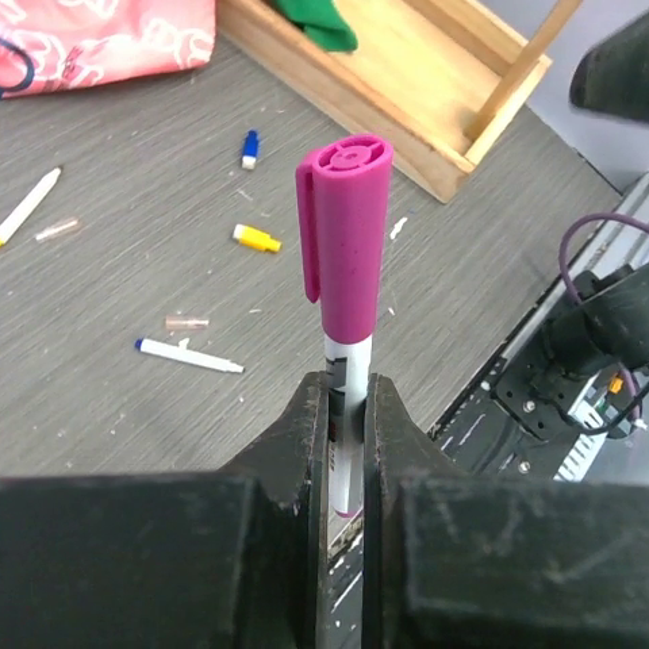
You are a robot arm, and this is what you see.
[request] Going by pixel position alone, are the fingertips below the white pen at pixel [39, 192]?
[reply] yes
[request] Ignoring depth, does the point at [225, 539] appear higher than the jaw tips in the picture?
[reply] no
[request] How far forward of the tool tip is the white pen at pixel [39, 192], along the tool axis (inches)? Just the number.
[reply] 10.5
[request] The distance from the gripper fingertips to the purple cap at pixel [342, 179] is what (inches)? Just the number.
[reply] 3.3
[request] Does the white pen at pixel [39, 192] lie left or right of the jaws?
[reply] left
